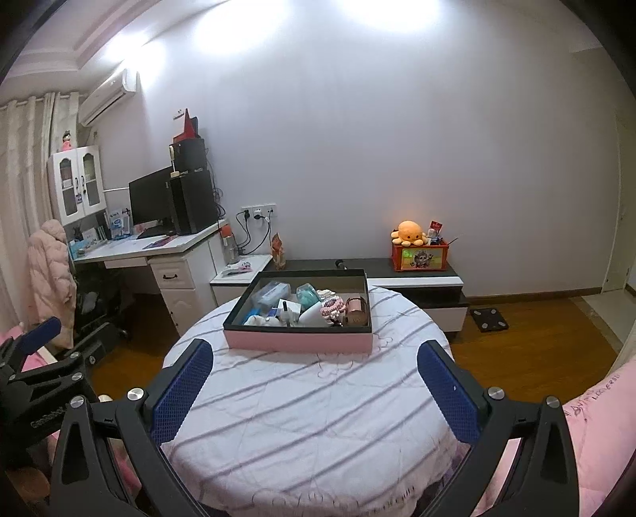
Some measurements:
1. From the camera, how far is pixel (x=376, y=402)? Round it.
0.32 m
2. What is the depth value of the copper jar at (x=357, y=311)? Round it.
0.47 m
3. the depth at the pink-sided tray at (x=298, y=343)? Round it.
0.43 m
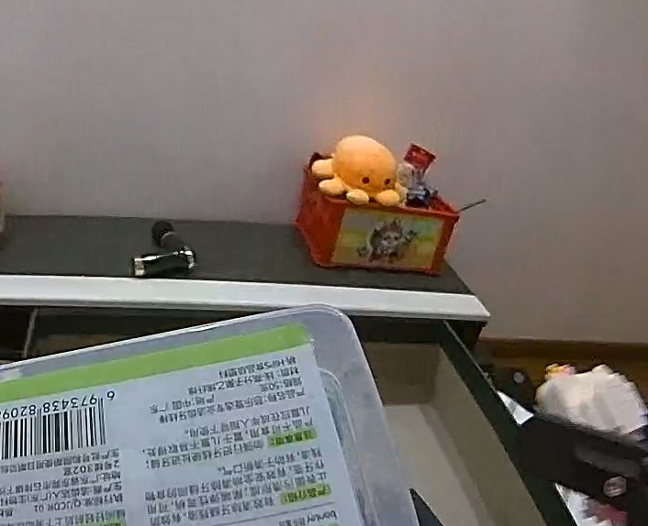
4. From the camera, how far is pixel (x=229, y=146)? Round it.
1.28 m
5. What is the depth value of the dark-rimmed open box at (x=525, y=467)? Round it.
0.15 m
6. the depth at pixel (x=11, y=52)? Round it.
1.02 m
